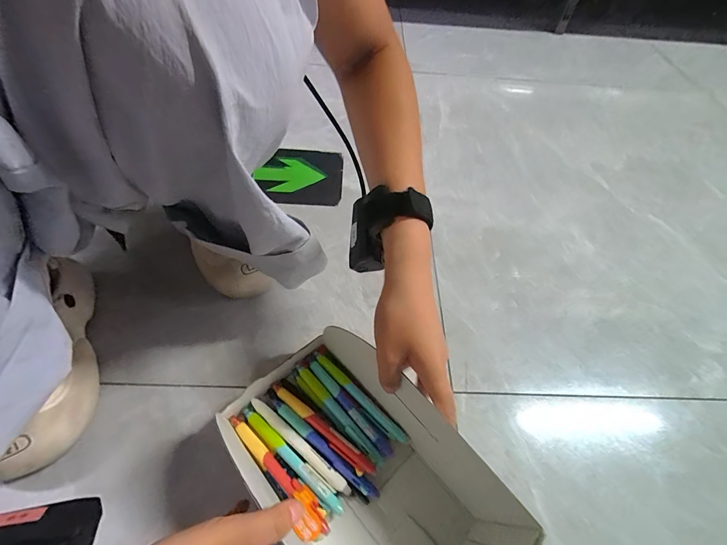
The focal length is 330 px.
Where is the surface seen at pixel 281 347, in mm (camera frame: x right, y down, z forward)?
(-103, 95, 420)

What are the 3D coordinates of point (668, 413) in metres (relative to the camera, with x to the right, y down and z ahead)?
(0.378, 0.174, 0.414)

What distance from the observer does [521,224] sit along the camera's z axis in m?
0.60

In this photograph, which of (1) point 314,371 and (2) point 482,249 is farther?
(2) point 482,249

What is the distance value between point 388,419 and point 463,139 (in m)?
0.63

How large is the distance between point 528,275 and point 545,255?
0.217 feet

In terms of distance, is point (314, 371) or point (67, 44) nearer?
point (67, 44)

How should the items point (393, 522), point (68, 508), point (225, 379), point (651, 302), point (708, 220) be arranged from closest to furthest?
point (68, 508) < point (393, 522) < point (225, 379) < point (651, 302) < point (708, 220)

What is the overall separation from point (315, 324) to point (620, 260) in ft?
1.69

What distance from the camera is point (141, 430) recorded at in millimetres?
366

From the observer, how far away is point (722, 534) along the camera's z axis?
1.131ft

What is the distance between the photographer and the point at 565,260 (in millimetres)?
558

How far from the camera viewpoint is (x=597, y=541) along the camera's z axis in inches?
13.08

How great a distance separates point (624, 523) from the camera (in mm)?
342

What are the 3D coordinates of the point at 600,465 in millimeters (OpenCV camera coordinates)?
(264, 216, 373)

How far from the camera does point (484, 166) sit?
0.70m

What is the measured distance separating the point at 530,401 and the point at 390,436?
187mm

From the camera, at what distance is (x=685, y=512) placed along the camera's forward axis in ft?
1.17

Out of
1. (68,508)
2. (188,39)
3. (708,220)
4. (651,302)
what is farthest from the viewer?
(708,220)

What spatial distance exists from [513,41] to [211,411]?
1.34 meters

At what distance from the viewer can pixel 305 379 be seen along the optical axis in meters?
0.38

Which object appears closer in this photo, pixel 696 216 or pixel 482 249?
pixel 482 249
